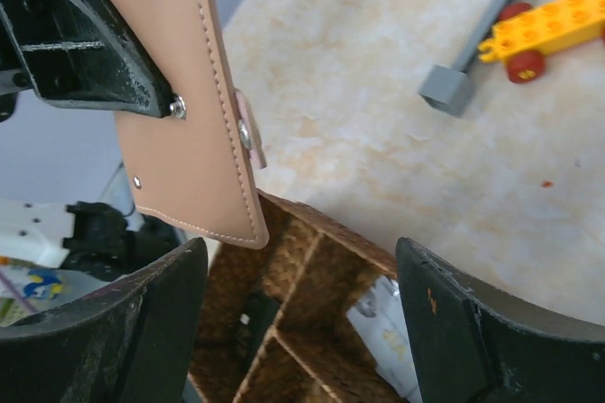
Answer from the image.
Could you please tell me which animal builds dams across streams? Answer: Beavers build dams across streams.
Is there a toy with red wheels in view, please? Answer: Yes, there is.
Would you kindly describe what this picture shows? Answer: A black gripper holds a tan, stitched leather-like item near a brown compartmented box, with a yellow toy with red wheels and a grey block-ended object on a pale mottled surface.
How far must the jaws travel forward to reach the level of the yellow toy car at 570,19? Tell me briefly. Answer: Roughly 19.4 centimeters ahead of the tips.
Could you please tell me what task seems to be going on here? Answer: Moving a tan leather-like item near a divided box
